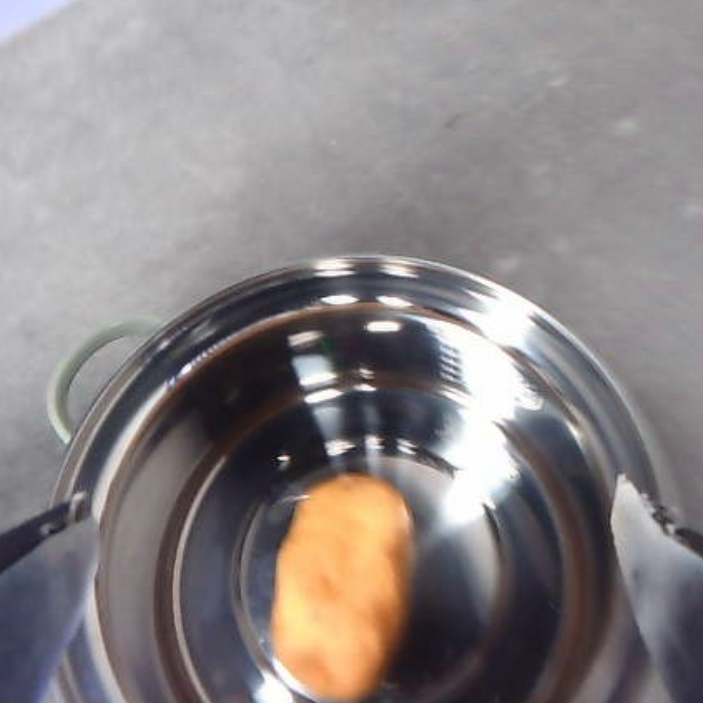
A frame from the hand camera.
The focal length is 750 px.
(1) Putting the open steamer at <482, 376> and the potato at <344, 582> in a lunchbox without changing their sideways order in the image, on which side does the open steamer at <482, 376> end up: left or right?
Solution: right
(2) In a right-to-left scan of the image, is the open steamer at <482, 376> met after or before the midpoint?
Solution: before
